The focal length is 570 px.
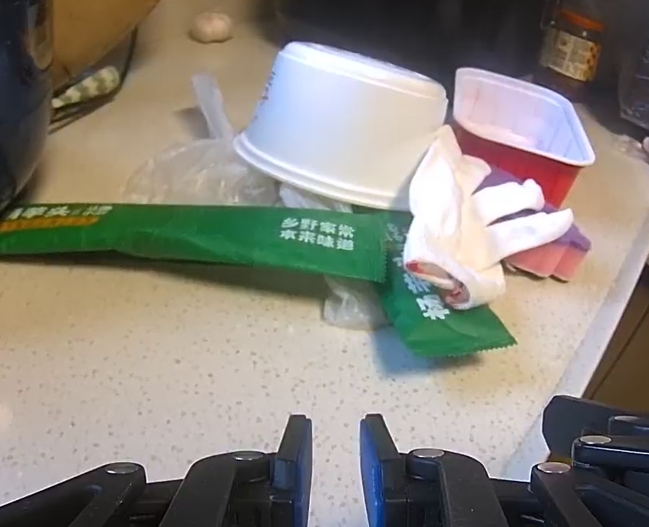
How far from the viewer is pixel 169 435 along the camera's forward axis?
0.782 ft

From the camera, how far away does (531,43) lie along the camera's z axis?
1.901ft

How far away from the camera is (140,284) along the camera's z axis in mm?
313

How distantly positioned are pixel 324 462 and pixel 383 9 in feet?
1.598

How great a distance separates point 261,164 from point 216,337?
4.72 inches

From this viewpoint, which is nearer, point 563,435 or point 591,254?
point 563,435

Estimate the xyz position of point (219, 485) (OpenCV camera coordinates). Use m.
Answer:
(-0.017, 0.036, 0.086)

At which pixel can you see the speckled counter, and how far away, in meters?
(98, 382), 0.255 meters

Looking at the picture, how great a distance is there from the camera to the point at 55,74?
449mm

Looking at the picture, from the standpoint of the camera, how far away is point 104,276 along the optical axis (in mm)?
314

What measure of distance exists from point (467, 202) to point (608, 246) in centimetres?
15.6

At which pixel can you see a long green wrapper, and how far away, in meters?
(190,240), 0.298 meters

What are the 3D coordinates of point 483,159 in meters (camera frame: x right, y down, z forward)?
(0.121, -0.079, 0.419)

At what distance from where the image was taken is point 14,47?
255mm

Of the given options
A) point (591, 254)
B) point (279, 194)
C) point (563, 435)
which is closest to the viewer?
point (563, 435)

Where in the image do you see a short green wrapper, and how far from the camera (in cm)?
(439, 317), 28.0 cm

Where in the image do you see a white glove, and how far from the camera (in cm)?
(455, 232), 30.8 cm

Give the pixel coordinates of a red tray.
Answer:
(528,140)

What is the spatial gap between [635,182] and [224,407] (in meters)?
0.490

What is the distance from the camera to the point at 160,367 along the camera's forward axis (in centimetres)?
26.9

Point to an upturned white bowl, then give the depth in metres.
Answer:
(344,121), 0.336 metres

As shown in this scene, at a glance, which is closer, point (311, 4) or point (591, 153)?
point (591, 153)

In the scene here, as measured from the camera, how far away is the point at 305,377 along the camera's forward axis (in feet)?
0.912
